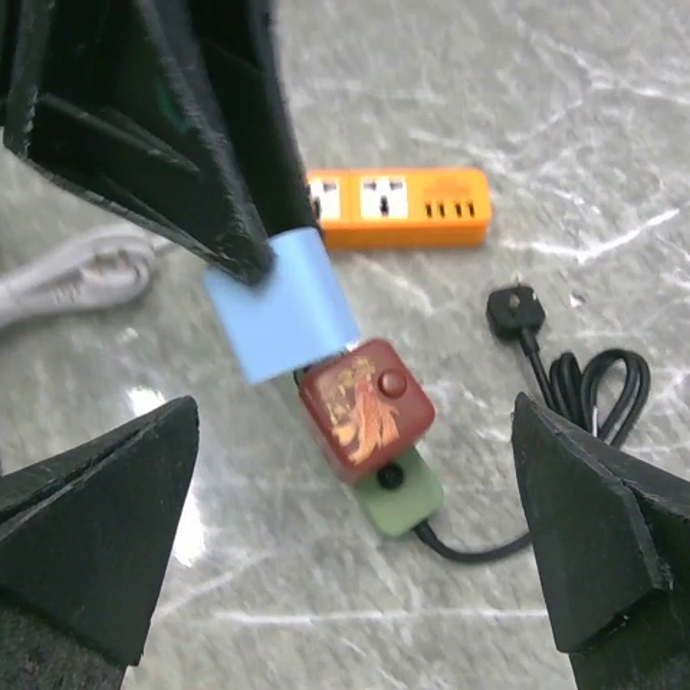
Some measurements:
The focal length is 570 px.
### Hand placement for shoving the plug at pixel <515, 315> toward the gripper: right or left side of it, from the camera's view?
right

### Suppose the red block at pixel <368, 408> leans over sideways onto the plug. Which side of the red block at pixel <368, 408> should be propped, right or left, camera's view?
right

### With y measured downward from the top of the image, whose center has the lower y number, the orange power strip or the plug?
the orange power strip

